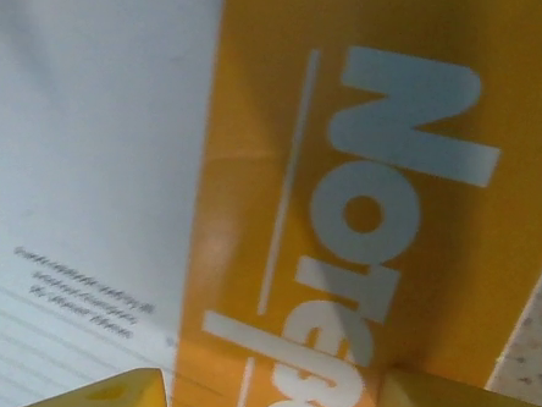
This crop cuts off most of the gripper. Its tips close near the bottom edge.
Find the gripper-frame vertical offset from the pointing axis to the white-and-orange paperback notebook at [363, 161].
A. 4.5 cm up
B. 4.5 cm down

A.

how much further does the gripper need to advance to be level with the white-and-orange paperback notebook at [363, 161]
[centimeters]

0.6 cm

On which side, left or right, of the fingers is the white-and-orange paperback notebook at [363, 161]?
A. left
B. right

B.

